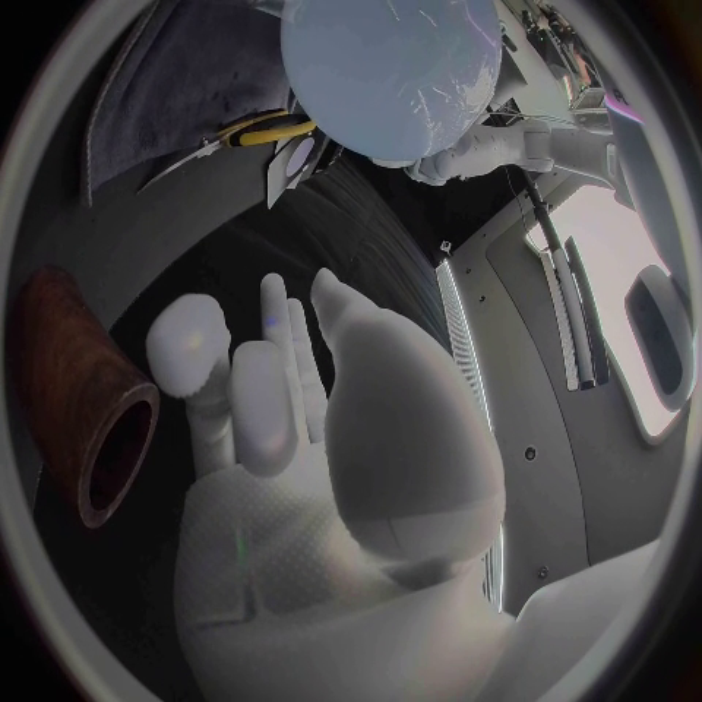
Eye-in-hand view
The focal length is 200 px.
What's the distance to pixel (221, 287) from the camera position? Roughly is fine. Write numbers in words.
Two feet

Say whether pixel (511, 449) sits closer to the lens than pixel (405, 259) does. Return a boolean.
True

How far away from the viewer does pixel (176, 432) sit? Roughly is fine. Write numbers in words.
One foot

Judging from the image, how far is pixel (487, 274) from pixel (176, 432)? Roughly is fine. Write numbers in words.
Eight feet

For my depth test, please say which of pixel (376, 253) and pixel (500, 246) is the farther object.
Pixel (500, 246)

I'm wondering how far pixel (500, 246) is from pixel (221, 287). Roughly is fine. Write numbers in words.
Eight feet

